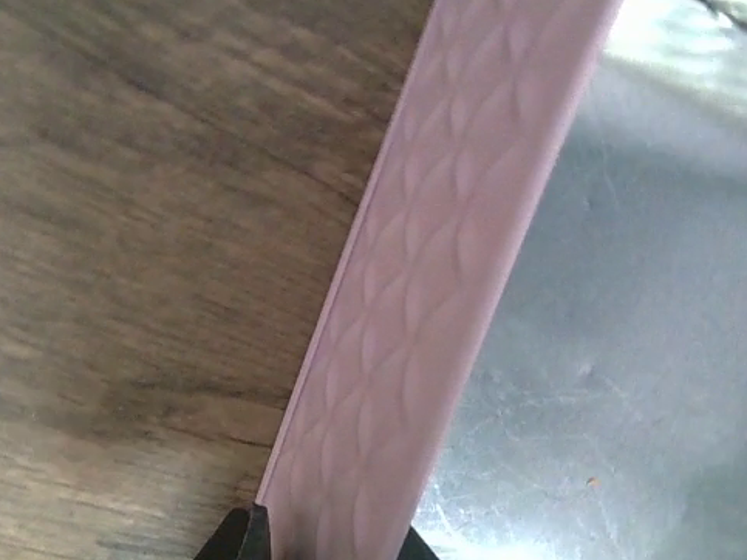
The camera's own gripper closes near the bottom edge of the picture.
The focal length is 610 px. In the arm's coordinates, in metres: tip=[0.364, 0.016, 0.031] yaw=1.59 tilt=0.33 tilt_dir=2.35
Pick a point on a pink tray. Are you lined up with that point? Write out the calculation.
Pink tray: pixel (523, 13)
Spot straight below the gripper: (314, 541)
Offset right in the image: about 0.023 m
Offset up in the image: about 0.074 m
Image right, in the arm's axes = (cos(yaw), sin(yaw)) = (cos(1.59), sin(1.59)) = (-0.019, 1.000)
Image up, in the arm's axes = (-sin(yaw), cos(yaw)) = (-1.000, -0.019)
Move = offset right * image right + offset up * image up = 0.023 * (-0.019, 1.000) + 0.074 * (-1.000, -0.019) = (-0.074, 0.022) m
Goal = tip + move = (0.364, 0.016) + (-0.074, 0.022) = (0.290, 0.038) m
Length of the move = sqrt((-0.074)^2 + 0.022^2) = 0.077 m
Lined up (within 0.02 m)? 0.077 >= 0.02, so no
